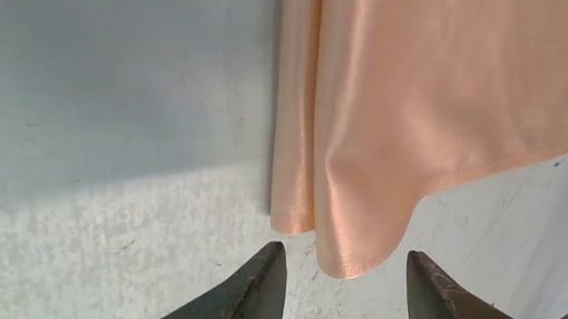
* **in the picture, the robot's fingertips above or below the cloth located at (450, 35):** Below.
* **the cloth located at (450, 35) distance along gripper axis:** 10 cm.
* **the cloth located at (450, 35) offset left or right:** Right by 4 cm.
